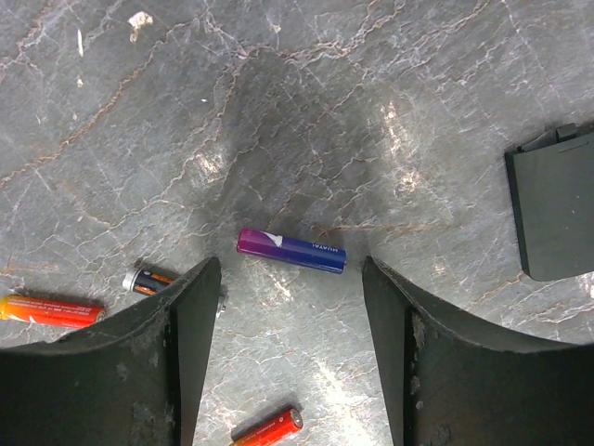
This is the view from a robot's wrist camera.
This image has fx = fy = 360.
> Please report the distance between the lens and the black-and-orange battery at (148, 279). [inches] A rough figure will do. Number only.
6
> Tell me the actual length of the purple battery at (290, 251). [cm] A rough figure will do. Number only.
4
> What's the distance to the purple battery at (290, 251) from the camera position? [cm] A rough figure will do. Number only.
14
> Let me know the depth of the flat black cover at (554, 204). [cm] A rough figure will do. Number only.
13
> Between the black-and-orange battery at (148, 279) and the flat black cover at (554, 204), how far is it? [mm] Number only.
162
